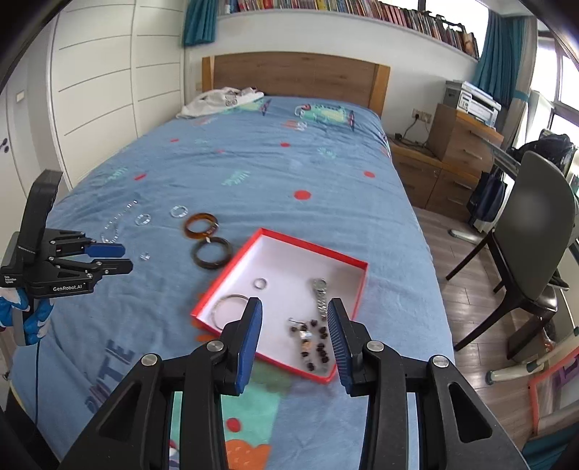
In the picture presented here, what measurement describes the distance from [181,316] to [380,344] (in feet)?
1.028

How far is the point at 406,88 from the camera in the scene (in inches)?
50.18

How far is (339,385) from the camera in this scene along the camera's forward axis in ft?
0.811

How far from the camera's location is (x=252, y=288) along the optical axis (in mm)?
356

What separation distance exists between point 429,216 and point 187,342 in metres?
1.753

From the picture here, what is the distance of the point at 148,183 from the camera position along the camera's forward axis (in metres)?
0.560

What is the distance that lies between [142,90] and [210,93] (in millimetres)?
585

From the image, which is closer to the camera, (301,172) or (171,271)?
(171,271)

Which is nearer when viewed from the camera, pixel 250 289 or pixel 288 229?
pixel 250 289

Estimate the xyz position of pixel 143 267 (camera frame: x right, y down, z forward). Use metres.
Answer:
(-0.290, 0.040, 0.355)

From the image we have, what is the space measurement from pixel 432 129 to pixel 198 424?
2.058m

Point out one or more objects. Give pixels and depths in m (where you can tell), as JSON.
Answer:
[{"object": "clear chain", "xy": [110, 229]}, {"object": "watch", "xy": [320, 295], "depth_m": 0.350}, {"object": "bead bracelet", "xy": [312, 342]}, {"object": "silver ring", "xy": [260, 283]}, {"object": "red box", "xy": [347, 258], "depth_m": 0.364}, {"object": "amber bangle", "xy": [200, 224]}]

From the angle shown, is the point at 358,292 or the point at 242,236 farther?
the point at 242,236

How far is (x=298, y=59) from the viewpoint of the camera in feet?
4.167

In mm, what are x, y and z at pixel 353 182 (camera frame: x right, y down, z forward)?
(181, -197, 653)

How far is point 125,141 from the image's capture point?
1158 millimetres

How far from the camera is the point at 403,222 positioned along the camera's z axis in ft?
1.750

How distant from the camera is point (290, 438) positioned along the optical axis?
191 millimetres
